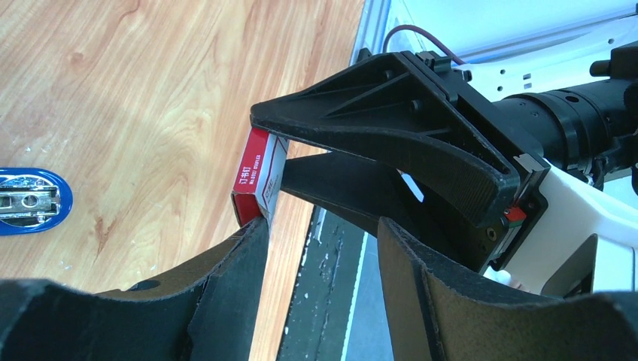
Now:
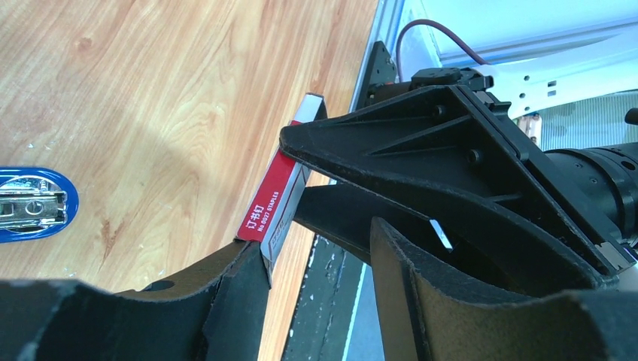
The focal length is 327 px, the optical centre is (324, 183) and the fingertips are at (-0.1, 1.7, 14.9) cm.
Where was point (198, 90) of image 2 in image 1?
[185, 98]
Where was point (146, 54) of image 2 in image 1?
[134, 66]
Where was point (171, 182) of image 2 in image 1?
[160, 182]
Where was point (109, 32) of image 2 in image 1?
[99, 47]
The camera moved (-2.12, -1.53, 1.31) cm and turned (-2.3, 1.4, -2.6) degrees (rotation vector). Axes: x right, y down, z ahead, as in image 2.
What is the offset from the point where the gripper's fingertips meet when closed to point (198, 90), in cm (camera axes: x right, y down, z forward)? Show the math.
In image 1: (185, 98)
Lens distortion: small
With the camera's turn undone = (185, 98) rotated by (2.3, -1.4, 2.6) degrees = (178, 76)
Disparity in x = 178 − 198 = -20 px
Pixels from centre = 178 − 324 = -146 px
Depth = (focal length × move right − pixels from centre × move ahead) / disparity = (327 × (-2.12) − (-146) × 1.31) / (-20) = (-693.24 − (-191.26)) / (-20) = -501.98 / (-20) = 25.1 cm
Right of the camera = (x − centre x) × depth / focal length = (198 − 324) × 25.1 / 327 = -9.7 cm
Down from the camera = (y − centre y) × depth / focal length = (90 − 183) × 25.1 / 327 = -7.1 cm
Offset = (right, down, depth) − fingertips = (-9.7, -7.1, 25.1) − (-0.1, 1.7, 14.9) = (-9.6, -8.8, 10.2) cm
If I closed now, would that point be between the fingertips? no
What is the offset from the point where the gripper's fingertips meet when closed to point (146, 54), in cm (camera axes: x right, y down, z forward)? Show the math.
In image 1: (134, 66)
Lens distortion: small
With the camera's turn undone = (134, 66) rotated by (2.3, -1.4, 2.6) degrees = (126, 40)
Disparity in x = 126 − 146 = -20 px
Pixels from centre = 126 − 324 = -198 px
Depth = (focal length × move right − pixels from centre × move ahead) / disparity = (327 × (-2.12) − (-198) × 1.31) / (-20) = (-693.24 − (-259.38)) / (-20) = -433.86 / (-20) = 21.7 cm
Right of the camera ≈ -12.0 cm
Down from the camera ≈ -8.7 cm
Offset = (right, down, depth) − fingertips = (-12.0, -8.7, 21.7) − (-0.1, 1.7, 14.9) = (-11.9, -10.4, 6.8) cm
If I closed now, would that point be between the fingertips? no
